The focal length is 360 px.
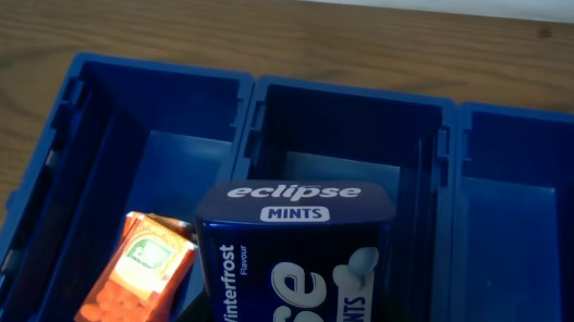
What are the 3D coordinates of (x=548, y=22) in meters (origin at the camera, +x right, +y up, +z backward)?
(0.206, 0.110, -0.274)

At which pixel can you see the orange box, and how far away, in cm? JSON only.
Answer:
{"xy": [138, 287], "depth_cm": 17.9}

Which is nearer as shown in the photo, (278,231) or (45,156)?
(278,231)

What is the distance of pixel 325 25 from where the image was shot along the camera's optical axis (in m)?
0.291

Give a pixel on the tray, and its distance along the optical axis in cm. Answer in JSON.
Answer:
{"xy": [503, 227], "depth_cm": 21.6}

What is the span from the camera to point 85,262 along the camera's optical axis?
0.203 meters

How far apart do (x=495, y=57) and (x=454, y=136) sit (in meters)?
0.153

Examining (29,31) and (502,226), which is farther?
(29,31)

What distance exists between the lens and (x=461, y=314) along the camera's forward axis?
0.432ft

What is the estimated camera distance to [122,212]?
23.1 centimetres

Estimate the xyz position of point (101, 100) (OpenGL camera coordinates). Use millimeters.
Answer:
(-102, 33, -203)

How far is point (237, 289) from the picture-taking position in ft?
0.219

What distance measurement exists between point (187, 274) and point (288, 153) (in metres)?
0.101

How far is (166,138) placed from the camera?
25.1 centimetres

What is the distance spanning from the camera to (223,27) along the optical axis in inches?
11.76

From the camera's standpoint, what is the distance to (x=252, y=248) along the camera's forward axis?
64mm

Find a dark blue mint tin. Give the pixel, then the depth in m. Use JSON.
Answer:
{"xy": [297, 271], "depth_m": 0.065}

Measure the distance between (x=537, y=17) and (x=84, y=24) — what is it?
14.56 inches

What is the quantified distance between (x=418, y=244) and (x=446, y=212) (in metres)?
0.026

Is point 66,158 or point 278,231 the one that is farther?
point 66,158
